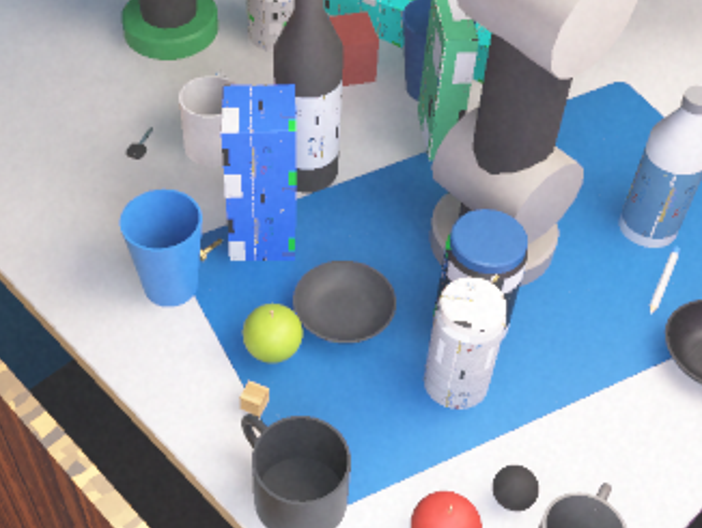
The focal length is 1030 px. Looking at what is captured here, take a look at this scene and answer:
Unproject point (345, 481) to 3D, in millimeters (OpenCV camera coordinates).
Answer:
(-5, 191, 913)

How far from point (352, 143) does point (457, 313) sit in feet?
1.320

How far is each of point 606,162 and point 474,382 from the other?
0.406 meters

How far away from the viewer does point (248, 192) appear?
1.076m

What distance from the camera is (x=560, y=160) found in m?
1.052

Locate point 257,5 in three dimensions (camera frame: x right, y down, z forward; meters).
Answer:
(-0.123, -0.338, 1.341)

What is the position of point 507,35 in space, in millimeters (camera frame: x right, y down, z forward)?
(135, -200, 919)

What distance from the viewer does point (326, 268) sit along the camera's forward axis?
113.5 centimetres

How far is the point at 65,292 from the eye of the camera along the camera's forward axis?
1.127 m

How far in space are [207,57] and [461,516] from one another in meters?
0.744

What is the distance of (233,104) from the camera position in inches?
40.63

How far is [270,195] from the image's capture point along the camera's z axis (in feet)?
3.544

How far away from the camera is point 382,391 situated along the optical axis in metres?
1.064

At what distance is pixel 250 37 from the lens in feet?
4.586

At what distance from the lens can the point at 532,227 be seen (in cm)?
109.3
